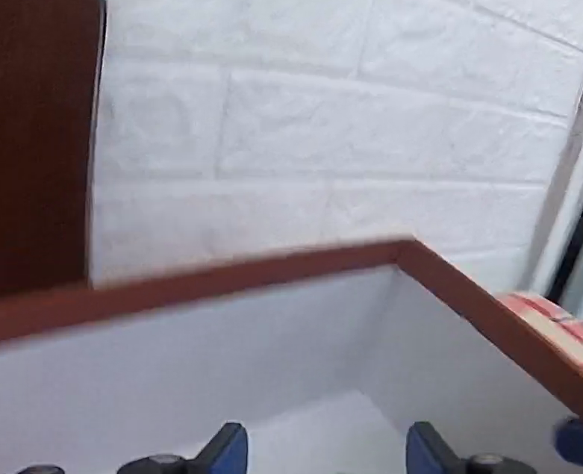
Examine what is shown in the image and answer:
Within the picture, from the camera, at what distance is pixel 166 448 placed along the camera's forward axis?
0.25 m

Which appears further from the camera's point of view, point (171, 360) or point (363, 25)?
point (363, 25)

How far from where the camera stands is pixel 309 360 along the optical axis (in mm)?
275

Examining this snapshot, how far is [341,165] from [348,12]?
113 mm

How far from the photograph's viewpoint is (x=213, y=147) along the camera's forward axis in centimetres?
34.9

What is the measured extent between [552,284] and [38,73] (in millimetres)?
632

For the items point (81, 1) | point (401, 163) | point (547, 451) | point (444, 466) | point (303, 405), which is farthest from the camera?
point (401, 163)

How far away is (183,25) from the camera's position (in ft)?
1.00

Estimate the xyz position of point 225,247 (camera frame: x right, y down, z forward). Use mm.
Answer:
(-46, 7, 385)

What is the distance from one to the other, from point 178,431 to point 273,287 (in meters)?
0.08

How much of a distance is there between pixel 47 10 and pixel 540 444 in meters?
0.31

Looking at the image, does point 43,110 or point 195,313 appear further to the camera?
point 43,110

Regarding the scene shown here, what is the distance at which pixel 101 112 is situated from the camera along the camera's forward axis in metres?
0.30

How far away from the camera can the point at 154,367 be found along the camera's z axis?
22.2cm

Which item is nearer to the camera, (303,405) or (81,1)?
(81,1)

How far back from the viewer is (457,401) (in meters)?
0.26

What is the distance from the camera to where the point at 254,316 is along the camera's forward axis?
24.0cm

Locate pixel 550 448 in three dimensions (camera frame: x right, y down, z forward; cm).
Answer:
(11.3, 9.0, 21.1)

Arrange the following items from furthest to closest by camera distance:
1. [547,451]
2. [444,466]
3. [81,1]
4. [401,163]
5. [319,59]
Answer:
[401,163], [319,59], [81,1], [547,451], [444,466]

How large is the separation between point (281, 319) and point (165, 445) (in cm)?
8.3

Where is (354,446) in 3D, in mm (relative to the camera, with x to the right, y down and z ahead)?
(33, 110, 278)

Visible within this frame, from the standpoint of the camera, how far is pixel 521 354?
229mm

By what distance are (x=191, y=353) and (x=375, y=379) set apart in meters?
0.12
